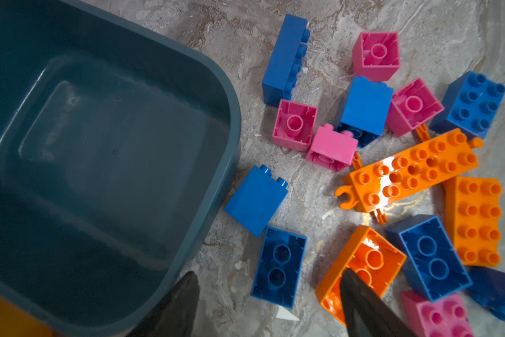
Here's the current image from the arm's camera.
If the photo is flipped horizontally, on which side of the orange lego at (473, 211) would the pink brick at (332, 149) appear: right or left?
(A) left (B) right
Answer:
(B) right
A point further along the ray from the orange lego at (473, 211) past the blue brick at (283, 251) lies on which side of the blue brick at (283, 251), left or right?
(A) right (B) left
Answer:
(B) left
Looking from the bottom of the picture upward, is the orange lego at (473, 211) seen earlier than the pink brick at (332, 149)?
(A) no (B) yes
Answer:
(B) yes
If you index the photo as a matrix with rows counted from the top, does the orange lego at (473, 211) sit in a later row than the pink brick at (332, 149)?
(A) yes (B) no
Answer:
(A) yes
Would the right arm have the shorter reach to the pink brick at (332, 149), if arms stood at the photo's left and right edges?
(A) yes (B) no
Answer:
(A) yes
